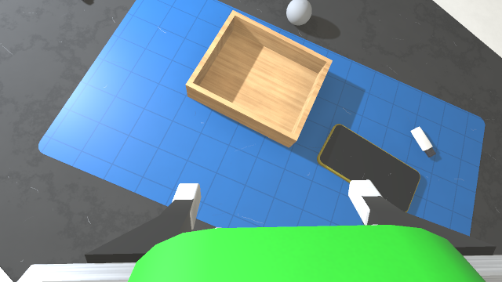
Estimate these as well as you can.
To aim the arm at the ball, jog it 68 mm to the right and 67 mm up.
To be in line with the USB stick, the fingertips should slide 254 mm to the right.
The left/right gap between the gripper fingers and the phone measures 162 mm to the right.
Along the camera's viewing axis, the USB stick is 425 mm out.
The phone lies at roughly 403 mm from the camera.
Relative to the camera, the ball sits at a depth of 427 mm.
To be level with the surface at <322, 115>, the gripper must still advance 304 mm.
